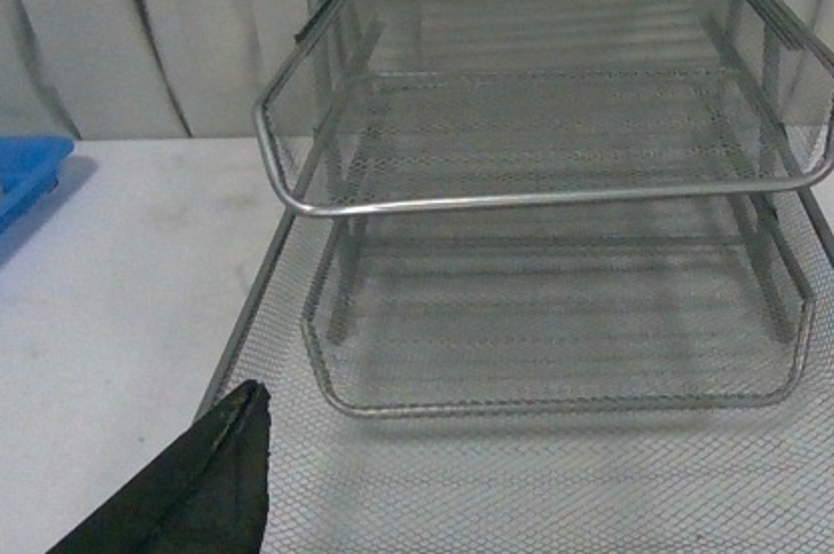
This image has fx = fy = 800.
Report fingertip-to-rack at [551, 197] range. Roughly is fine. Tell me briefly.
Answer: Looks like 240mm.
